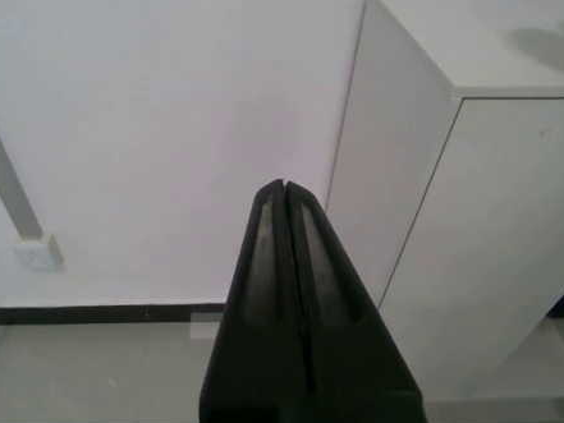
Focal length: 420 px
Tell me how far into the scene the point at (x=385, y=256) sits, measured from the camera.
Answer: ~45.9 centimeters
Which is the more distant of the point at (x=524, y=409) and the point at (x=276, y=42)?
Answer: The point at (x=524, y=409)
Can you tell if the point at (x=150, y=244) is more than 40 centimeters away from the camera? Return a boolean.
Answer: True
Compute the depth of the point at (x=225, y=55) in camera coordinates.
Answer: ~53.1 centimeters
How far is the point at (x=290, y=19) from where the picture was taken?
Answer: ~51.2 centimeters
What's the range from the camera to the point at (x=78, y=180)?
Answer: ~64.1 centimeters
